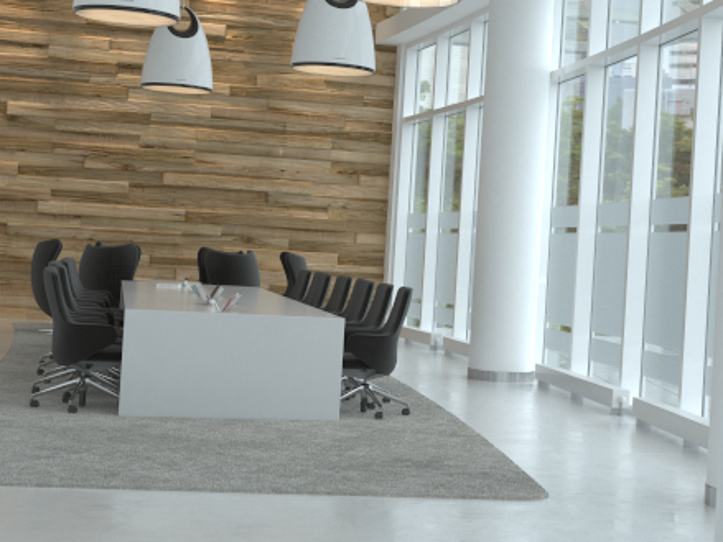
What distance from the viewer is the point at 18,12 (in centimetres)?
2111

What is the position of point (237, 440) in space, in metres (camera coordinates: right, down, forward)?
(-0.75, 1.05, 9.22)

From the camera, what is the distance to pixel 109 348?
1046 centimetres

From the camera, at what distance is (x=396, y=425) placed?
1032 cm

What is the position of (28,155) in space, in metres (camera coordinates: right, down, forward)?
(-4.62, -1.63, 21.21)

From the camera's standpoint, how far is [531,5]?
14429mm

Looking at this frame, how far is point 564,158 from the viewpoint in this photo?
15.0 metres

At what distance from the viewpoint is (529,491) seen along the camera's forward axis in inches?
302

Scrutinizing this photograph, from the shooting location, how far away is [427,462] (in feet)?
28.2

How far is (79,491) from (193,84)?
37.7 feet

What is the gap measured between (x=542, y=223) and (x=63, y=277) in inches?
216

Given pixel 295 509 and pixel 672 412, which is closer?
pixel 295 509

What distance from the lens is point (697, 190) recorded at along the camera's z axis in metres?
10.7

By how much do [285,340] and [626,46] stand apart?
171 inches

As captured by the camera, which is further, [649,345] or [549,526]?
[649,345]

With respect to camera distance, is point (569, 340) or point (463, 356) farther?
point (463, 356)

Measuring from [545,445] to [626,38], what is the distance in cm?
494

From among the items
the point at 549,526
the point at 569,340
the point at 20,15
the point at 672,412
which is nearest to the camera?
the point at 549,526

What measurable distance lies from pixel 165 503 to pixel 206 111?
14.9m

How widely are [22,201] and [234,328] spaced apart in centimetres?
1162

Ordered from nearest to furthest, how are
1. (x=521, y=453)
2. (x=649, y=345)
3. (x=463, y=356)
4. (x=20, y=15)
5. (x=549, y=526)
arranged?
(x=549, y=526)
(x=521, y=453)
(x=649, y=345)
(x=463, y=356)
(x=20, y=15)

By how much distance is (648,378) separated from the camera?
12.1m

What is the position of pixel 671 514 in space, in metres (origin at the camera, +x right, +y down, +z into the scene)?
(1.54, 1.22, 7.19)
